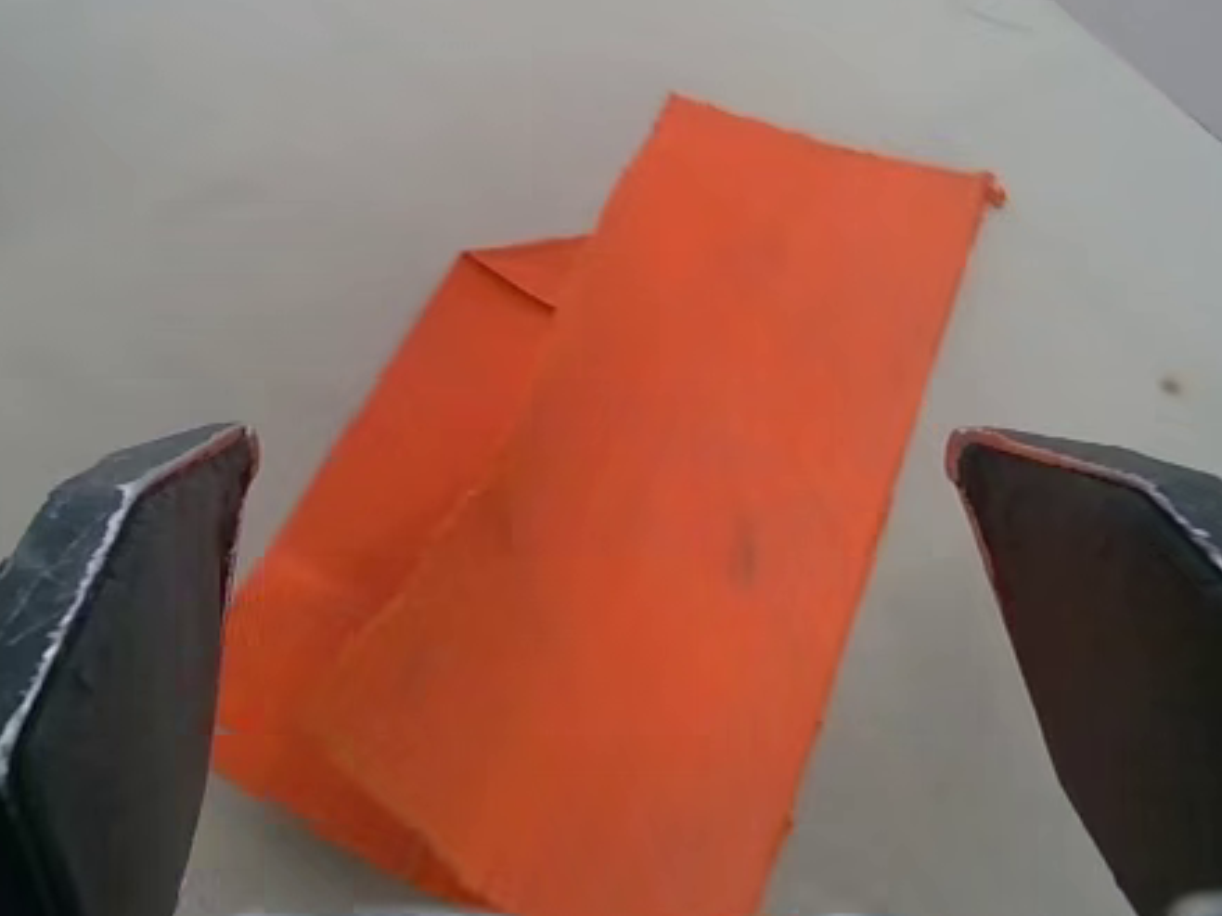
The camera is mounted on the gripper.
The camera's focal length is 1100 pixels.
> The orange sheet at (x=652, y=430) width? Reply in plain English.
Maybe 6.6 centimetres.
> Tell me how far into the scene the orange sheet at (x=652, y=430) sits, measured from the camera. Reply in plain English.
Maybe 13.5 centimetres.
